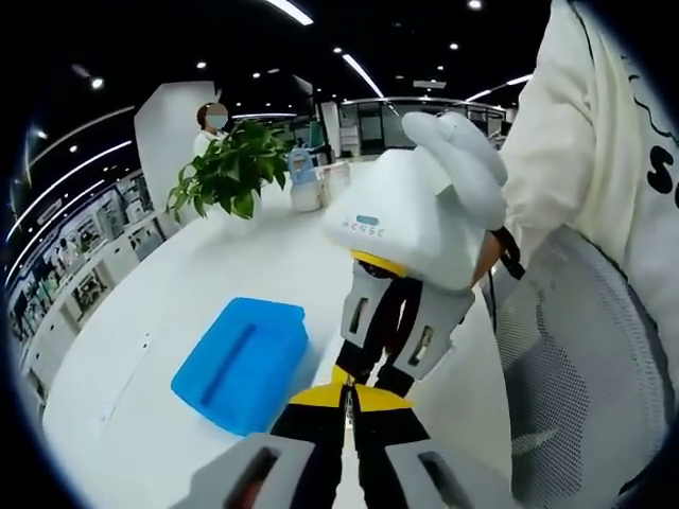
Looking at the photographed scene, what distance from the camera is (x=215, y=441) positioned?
166 mm

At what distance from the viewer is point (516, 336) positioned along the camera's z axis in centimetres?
24.7

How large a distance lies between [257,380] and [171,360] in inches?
7.23

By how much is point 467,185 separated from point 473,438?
230 millimetres

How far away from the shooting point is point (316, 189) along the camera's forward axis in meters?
0.648

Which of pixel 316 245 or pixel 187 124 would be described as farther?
pixel 187 124

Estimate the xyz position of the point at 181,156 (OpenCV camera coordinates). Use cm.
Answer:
(-196.4, -134.9, 176.4)

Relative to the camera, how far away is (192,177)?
0.450 meters

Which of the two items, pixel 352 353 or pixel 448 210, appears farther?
pixel 352 353

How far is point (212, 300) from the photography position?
1.238ft

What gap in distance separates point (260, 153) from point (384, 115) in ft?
16.487

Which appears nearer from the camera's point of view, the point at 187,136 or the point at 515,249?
the point at 515,249

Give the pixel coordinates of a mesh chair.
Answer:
(562, 371)

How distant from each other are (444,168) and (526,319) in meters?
0.295

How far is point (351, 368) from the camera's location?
15.2cm

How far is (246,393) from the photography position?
0.219 meters

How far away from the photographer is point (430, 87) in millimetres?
3514

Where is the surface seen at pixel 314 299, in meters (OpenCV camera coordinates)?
(-0.060, 0.042, 0.353)
